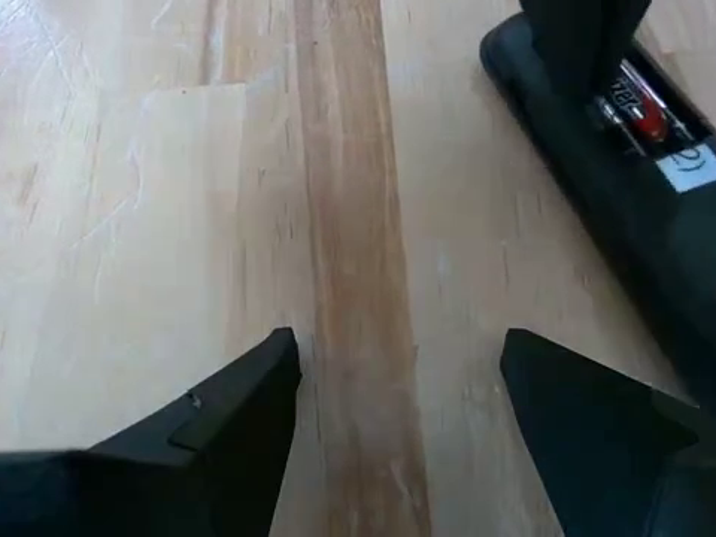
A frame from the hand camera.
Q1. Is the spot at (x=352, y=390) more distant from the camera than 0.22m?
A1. no

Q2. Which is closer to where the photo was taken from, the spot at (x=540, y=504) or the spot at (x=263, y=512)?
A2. the spot at (x=263, y=512)

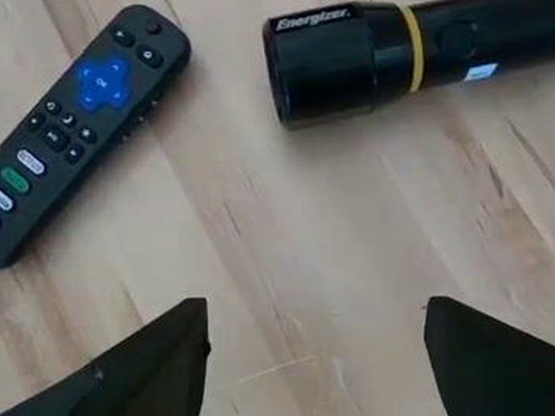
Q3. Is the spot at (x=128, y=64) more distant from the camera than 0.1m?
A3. yes

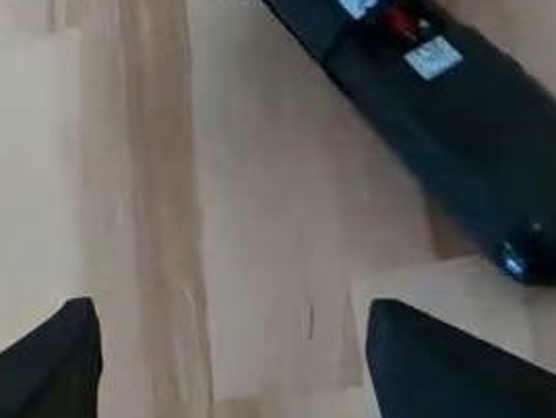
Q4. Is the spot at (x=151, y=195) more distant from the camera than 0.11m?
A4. yes

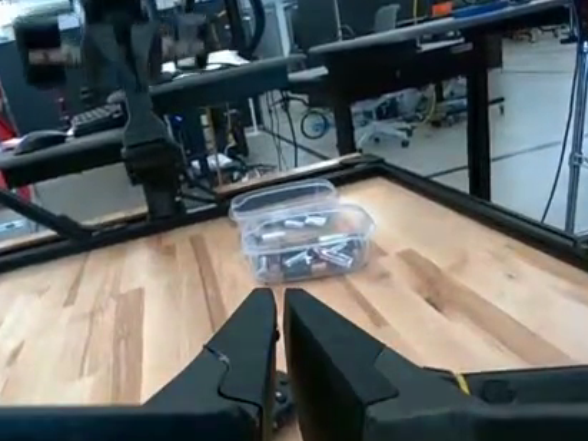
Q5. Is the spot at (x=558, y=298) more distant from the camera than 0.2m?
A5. yes

